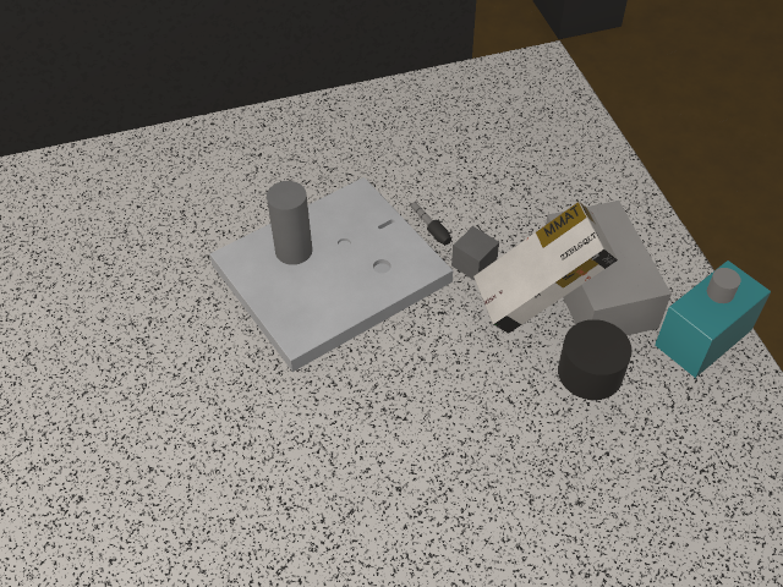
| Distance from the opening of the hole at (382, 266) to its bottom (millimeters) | 5 millimetres |
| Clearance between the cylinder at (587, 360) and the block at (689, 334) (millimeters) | 35 millimetres |
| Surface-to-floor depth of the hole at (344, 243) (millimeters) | 3 millimetres |
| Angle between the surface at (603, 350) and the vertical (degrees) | 90 degrees |
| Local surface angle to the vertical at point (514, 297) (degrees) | 51 degrees |
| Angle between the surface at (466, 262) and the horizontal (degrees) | 89 degrees |
